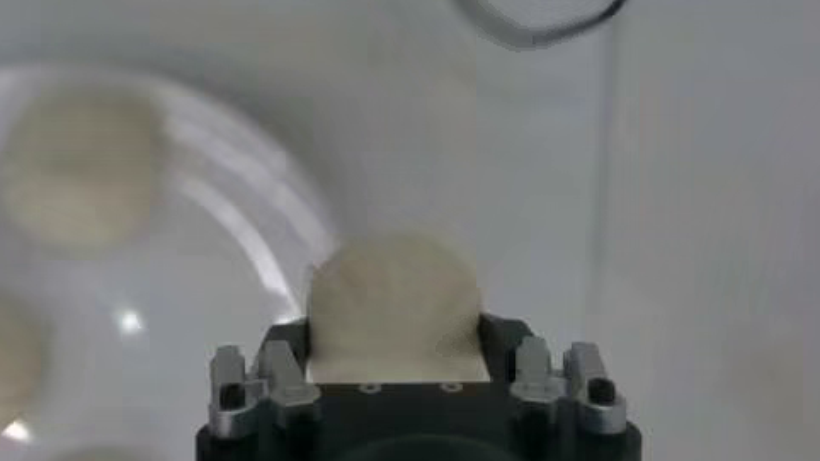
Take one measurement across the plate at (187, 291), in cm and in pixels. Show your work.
Real size ≈ 21.9 cm
Opposite edges: (79, 65), (79, 448)
Size in the image = 448 - 65 = 383 px
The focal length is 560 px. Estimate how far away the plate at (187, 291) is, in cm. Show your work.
Distance from the camera = focal length × real size / size in the image = 560 × 21.9 / 383 = 32.0 cm
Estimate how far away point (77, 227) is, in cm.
31.5
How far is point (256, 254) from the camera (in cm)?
34.9
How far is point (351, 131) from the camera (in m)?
0.382
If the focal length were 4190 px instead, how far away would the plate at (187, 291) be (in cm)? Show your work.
Distance from the camera = focal length × real size / size in the image = 4190 × 21.9 / 383 = 239.6 cm
